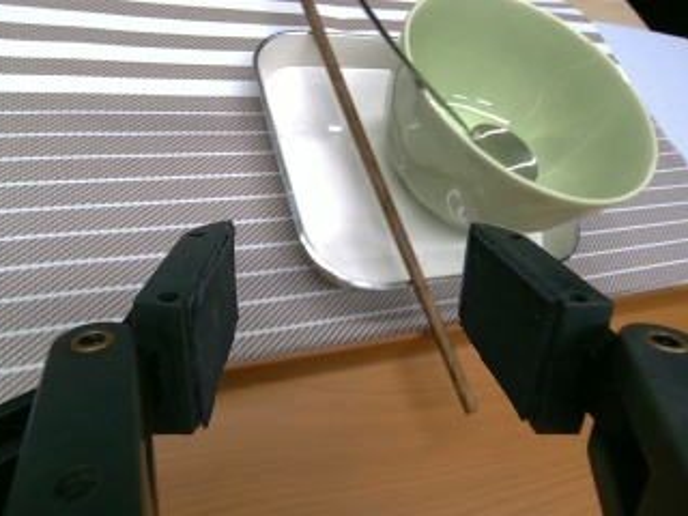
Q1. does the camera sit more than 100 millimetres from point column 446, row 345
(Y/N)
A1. Y

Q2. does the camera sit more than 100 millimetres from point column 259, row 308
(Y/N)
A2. Y

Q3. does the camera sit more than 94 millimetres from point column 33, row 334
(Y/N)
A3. Y

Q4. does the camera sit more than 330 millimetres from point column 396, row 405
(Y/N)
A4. N

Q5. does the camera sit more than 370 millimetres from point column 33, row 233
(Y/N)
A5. N

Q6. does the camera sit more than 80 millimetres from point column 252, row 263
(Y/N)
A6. Y

